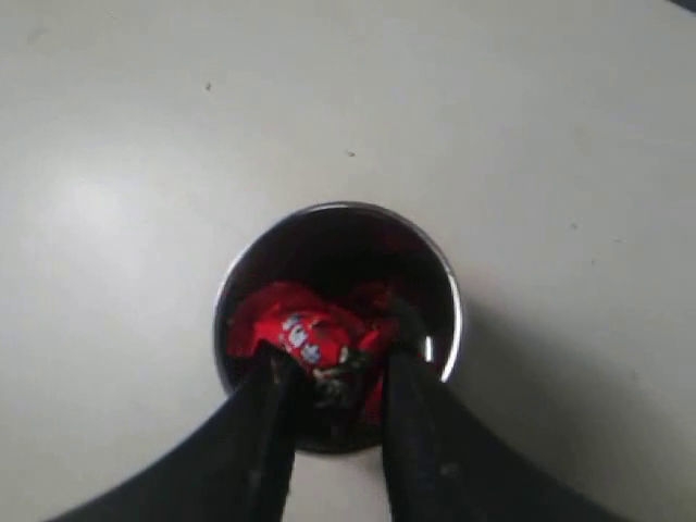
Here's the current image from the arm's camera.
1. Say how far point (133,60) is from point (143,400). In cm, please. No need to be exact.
approx 17cm
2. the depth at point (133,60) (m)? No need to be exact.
It's roughly 0.28m from the lens.
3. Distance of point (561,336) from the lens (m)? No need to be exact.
It's about 0.20m away.
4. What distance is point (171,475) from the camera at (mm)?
Roughly 67mm from the viewpoint.
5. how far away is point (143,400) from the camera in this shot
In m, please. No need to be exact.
0.22m, roughly.
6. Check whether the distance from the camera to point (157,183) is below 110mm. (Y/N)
N.
